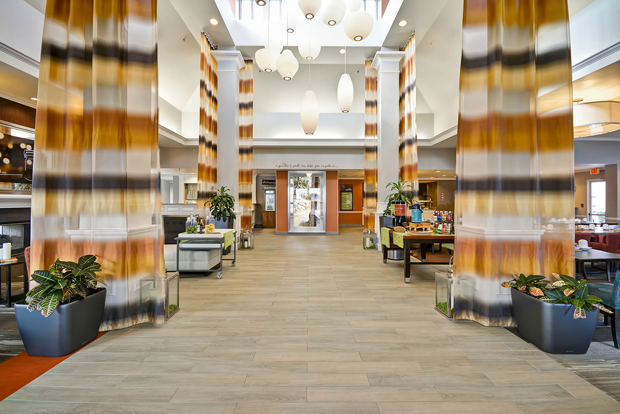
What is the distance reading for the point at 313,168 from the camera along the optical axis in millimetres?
11328

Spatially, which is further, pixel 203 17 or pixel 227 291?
pixel 203 17

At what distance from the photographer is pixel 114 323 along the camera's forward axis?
9.07 feet

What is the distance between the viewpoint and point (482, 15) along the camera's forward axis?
2951 millimetres

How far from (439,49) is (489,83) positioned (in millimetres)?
6459

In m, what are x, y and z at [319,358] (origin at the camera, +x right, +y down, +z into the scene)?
(0.07, 1.17, 2.23)

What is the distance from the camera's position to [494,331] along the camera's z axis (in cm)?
274

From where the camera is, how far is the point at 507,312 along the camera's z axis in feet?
9.39

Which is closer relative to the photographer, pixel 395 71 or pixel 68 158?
pixel 68 158

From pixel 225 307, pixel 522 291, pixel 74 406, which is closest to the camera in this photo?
pixel 74 406

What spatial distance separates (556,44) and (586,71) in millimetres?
2274

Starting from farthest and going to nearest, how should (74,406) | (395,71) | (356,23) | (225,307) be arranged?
(395,71), (356,23), (225,307), (74,406)

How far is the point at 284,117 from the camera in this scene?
1099 centimetres

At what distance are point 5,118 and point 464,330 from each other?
767cm

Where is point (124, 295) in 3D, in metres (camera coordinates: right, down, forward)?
(-1.79, 0.85, 2.79)

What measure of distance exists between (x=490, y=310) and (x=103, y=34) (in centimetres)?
463

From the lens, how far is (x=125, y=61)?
2.89 m

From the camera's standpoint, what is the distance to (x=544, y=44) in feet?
9.15

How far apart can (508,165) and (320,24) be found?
690cm

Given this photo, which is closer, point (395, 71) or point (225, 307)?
point (225, 307)

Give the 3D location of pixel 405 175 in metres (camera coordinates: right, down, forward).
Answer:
(2.37, -0.78, 7.21)

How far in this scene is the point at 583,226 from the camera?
600cm

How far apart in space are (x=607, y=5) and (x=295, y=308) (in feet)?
18.8
